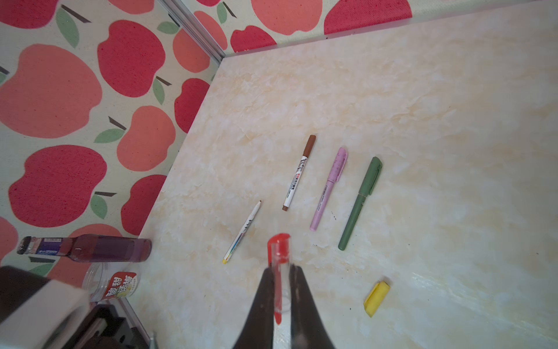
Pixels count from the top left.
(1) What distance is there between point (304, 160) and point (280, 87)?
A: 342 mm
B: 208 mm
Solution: B
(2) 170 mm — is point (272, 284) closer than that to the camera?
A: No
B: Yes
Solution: B
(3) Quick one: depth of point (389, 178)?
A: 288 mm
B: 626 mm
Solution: A
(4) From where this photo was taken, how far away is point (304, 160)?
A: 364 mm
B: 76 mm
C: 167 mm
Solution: A
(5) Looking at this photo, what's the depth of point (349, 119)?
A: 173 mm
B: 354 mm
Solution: B
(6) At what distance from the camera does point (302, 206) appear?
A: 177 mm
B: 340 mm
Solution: B
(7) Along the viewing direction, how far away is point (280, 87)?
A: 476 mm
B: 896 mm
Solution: A
